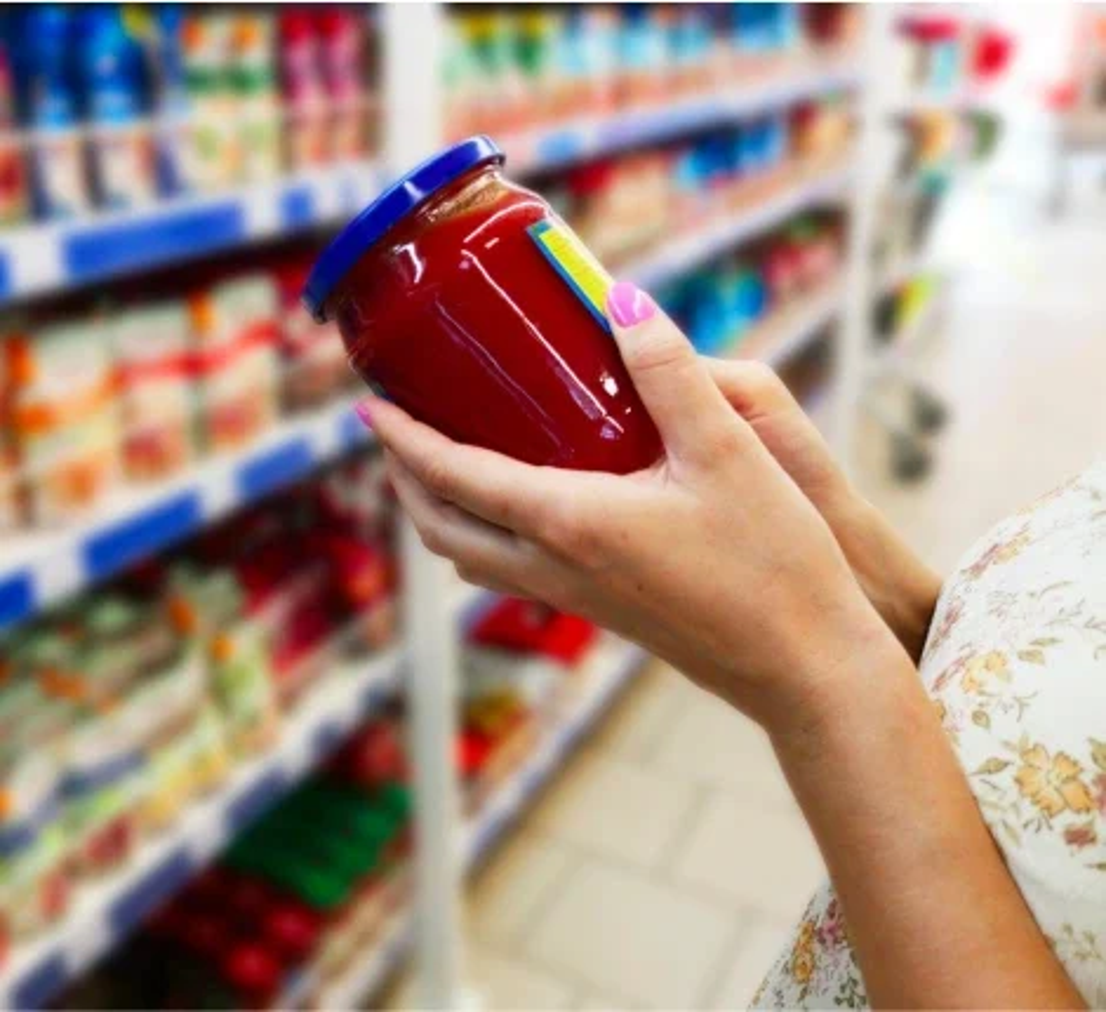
Q1. How far does the blue jar lid at pixel [391, 215] lie from the point of view of this shot in centimeters?
A1. 57.5

Q2. What is the longest measurement of the blue jar lid at pixel [391, 215] in centimeters?
A2. 7.8

